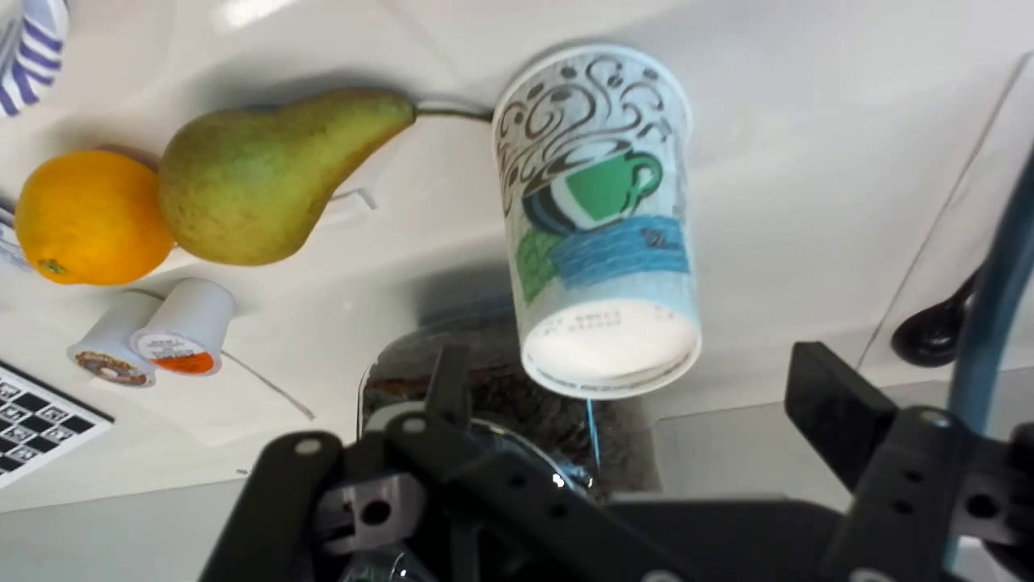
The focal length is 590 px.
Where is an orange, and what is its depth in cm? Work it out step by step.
Pixel: (94, 218)
Edge pixels: (72, 152), (108, 285)
Apparent span = sqrt((108 - 72)^2 + (285 - 152)^2) = 138 px
True span: about 6.5 cm
Depth = focal length * true span / apparent span = 590 * 6.5 / 138 = 27.8 cm
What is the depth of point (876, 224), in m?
0.310
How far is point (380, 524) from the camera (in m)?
0.115
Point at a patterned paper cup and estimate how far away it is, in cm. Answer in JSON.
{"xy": [598, 209], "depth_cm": 21.2}
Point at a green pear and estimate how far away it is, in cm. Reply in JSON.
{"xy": [275, 179], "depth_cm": 25.5}
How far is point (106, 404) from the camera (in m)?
0.521
